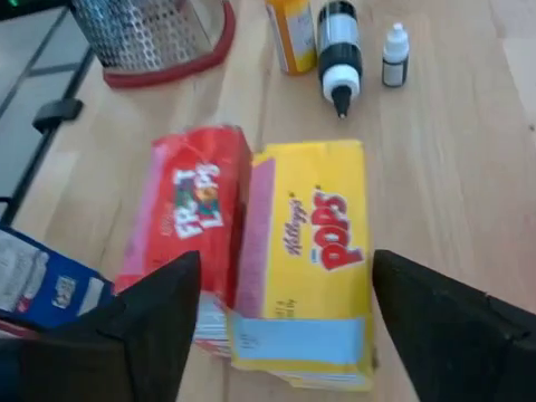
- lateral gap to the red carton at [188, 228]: 3.2 centimeters left
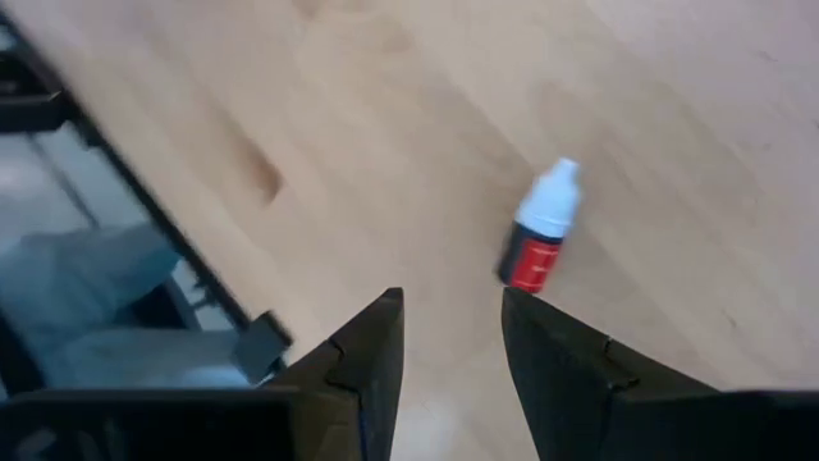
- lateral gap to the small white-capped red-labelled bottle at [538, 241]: 3.3 centimeters right
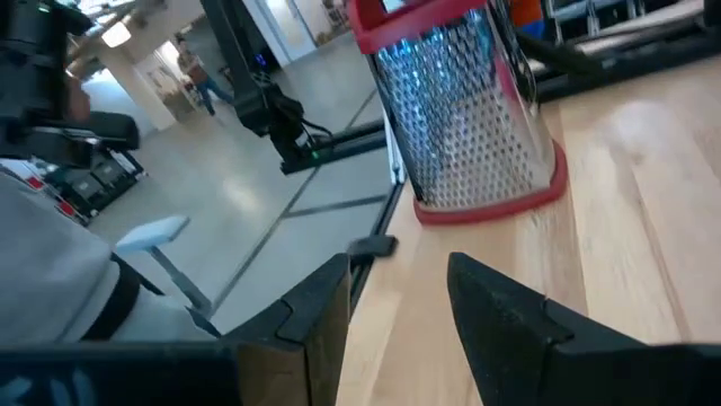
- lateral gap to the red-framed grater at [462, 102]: 7.2 centimeters right
